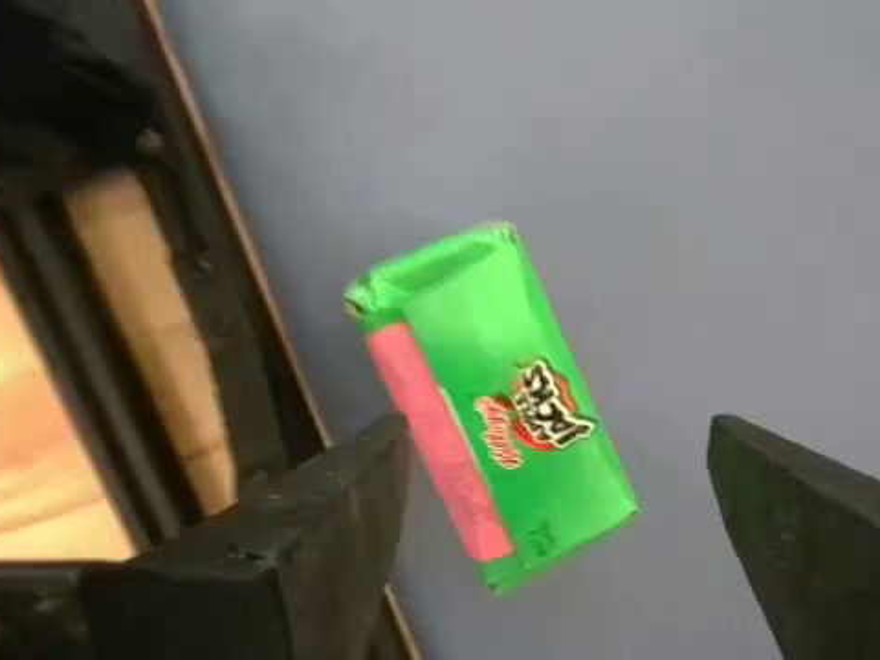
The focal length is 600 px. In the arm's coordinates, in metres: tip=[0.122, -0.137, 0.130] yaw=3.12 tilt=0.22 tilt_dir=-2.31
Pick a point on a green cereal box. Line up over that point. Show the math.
Green cereal box: at (492, 435)
Going straight down, the gripper lands at: (532, 394)
Gap right in the picture ≈ -0.010 m
Gap up in the picture ≈ -0.009 m
Picture right, in the arm's axes = (cos(yaw), sin(yaw)) = (cos(3.12), sin(3.12)) = (-1.000, 0.022)
Picture up, in the arm's axes = (-sin(yaw), cos(yaw)) = (-0.022, -1.000)
Move = gap right · picture right + gap up · picture up = -0.010 · (-1.000, 0.022) + (-0.009) · (-0.022, -1.000) = (0.010, 0.009) m
New position = tip + move = (0.122, -0.137) + (0.010, 0.009) = (0.132, -0.128) m
Distance to move = √(0.010² + 0.009²) = 0.013 m
Already lined up (within 0.02 m)? 0.013 < 0.02, so yes
